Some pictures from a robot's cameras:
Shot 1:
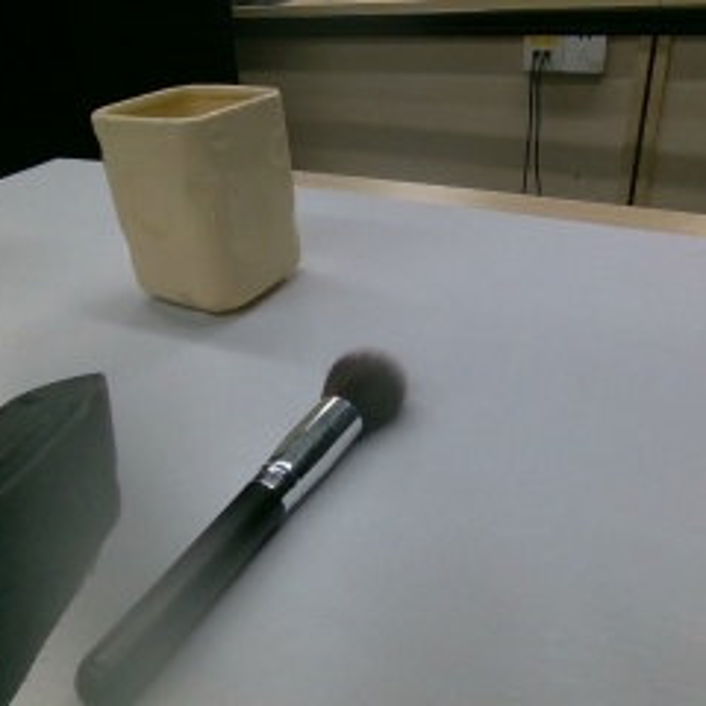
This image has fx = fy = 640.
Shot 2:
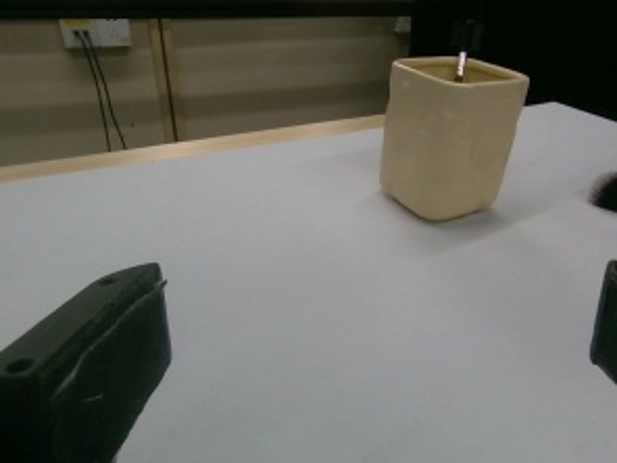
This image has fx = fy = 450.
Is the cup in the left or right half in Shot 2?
Right.

